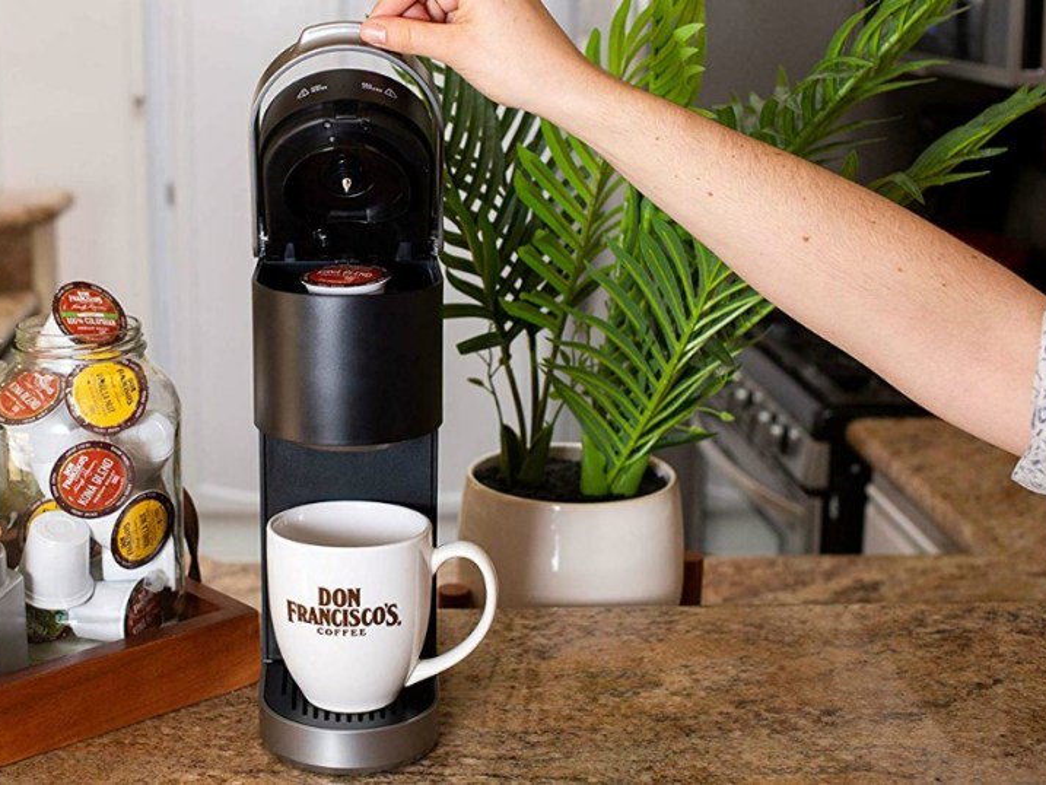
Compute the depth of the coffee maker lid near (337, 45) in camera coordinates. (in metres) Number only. 1.51
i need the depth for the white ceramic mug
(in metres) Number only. 1.44
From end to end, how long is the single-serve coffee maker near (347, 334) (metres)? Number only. 0.45
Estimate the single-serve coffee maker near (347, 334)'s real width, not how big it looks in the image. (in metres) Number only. 0.11
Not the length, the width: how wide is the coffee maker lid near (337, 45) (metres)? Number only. 0.11
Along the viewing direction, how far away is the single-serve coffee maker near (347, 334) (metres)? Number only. 1.44
